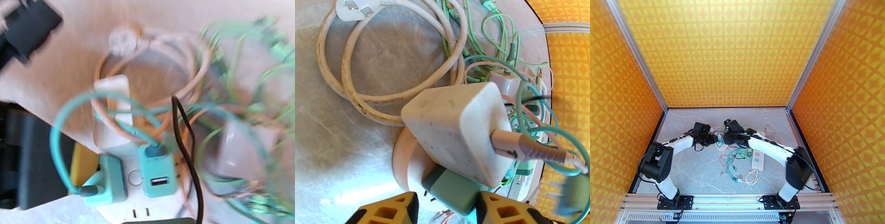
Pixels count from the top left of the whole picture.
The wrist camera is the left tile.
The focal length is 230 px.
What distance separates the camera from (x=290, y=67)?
0.244 meters

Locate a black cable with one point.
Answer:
(194, 176)

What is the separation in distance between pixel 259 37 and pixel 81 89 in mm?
239

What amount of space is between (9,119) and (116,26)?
0.227m

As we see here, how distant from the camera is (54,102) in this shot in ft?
0.932

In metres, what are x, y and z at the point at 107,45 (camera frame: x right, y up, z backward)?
(-0.053, 0.090, -0.296)

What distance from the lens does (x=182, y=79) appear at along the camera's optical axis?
0.262m

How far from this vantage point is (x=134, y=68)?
0.277 m

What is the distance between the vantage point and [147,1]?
31.2 centimetres

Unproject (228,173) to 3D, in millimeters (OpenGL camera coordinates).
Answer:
(74, -56, -197)

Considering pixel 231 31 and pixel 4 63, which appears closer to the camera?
pixel 4 63

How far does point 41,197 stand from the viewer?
0.123m

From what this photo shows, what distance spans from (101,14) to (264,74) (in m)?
0.242

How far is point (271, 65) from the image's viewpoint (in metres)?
0.249

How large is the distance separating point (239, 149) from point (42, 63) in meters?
0.287

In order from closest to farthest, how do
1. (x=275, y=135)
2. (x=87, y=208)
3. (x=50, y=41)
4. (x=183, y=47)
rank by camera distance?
(x=275, y=135), (x=87, y=208), (x=183, y=47), (x=50, y=41)

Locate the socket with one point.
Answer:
(124, 217)

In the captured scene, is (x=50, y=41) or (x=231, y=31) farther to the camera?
(x=50, y=41)

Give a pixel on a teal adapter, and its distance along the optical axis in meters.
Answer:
[156,173], 0.160 meters

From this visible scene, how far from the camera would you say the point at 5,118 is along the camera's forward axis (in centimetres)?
12.4
